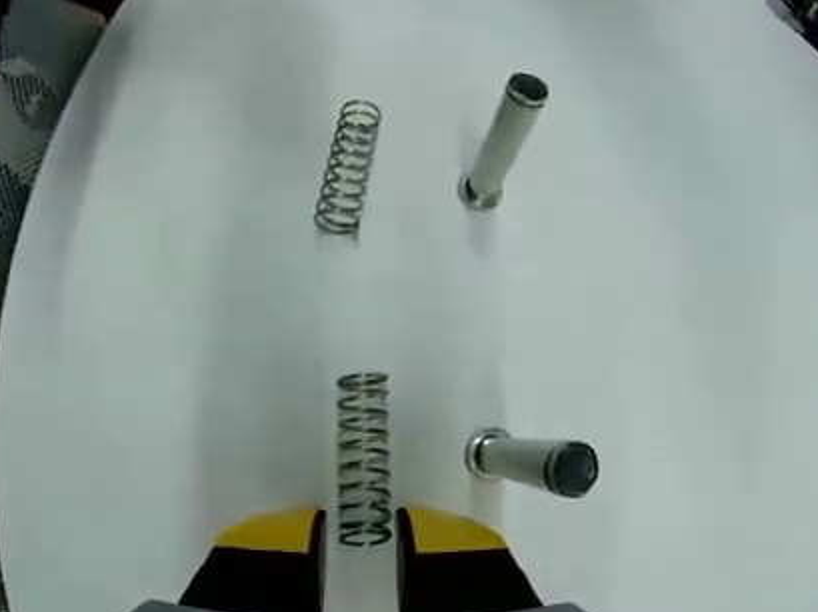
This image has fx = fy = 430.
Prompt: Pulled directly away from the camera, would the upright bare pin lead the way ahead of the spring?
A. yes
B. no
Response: B

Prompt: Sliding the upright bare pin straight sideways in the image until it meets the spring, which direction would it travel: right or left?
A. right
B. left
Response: B

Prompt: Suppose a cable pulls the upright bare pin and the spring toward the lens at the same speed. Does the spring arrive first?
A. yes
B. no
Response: B

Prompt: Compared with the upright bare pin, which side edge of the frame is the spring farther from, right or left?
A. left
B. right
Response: B

